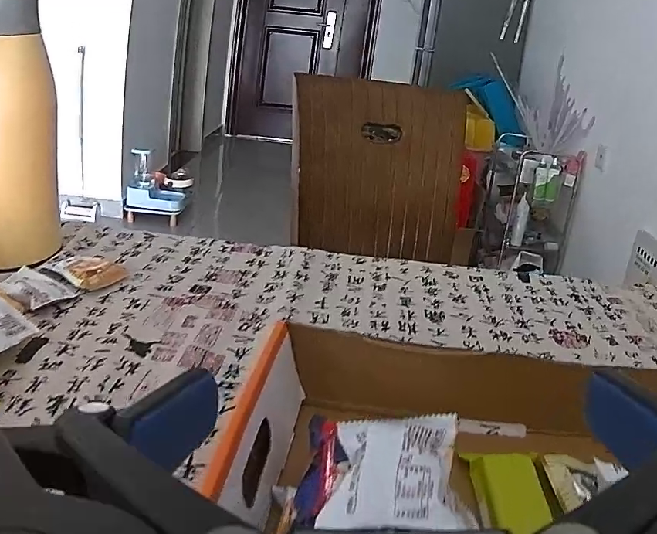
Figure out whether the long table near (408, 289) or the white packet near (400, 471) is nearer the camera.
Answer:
the white packet
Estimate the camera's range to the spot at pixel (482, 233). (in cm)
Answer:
218.6 cm
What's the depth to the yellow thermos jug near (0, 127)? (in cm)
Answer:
51.3 cm
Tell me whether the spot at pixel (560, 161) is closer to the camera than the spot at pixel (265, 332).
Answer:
nope
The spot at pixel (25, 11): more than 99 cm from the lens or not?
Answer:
nope
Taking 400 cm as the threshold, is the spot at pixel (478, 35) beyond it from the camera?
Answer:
nope
